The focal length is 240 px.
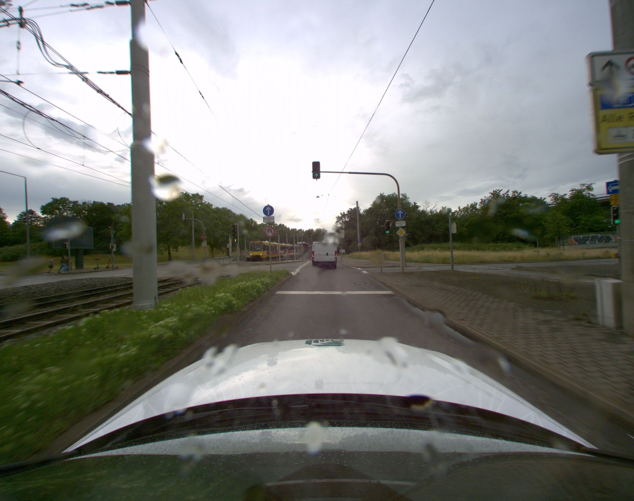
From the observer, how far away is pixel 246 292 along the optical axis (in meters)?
6.55

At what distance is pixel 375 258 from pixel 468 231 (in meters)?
19.5

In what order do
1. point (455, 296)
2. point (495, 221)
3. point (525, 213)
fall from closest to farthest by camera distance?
point (455, 296) → point (525, 213) → point (495, 221)

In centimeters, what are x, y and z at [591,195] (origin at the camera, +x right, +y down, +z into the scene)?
(1304, -256, 1145)

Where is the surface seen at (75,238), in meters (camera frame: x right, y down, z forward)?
(-29.64, -1.31, 28.65)

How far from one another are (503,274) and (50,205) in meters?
89.5

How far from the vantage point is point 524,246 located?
33.0 m

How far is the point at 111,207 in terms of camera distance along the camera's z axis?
57.2m

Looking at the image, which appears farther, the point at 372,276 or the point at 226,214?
the point at 226,214

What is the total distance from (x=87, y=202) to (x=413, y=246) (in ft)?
248

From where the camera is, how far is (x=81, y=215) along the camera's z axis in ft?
177

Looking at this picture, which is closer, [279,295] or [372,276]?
[279,295]

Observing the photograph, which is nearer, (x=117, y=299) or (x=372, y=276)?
(x=117, y=299)

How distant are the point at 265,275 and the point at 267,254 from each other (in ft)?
115

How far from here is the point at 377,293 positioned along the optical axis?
26.3ft

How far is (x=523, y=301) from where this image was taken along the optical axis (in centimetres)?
609

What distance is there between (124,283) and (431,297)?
52.3ft

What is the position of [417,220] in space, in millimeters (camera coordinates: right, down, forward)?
(17963, -5341, 44323)

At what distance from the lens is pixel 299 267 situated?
20.1 meters

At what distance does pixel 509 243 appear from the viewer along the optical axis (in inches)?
1303

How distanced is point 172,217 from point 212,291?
50255 mm

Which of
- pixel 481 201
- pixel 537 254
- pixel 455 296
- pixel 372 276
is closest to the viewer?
pixel 455 296

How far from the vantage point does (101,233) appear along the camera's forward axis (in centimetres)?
5474
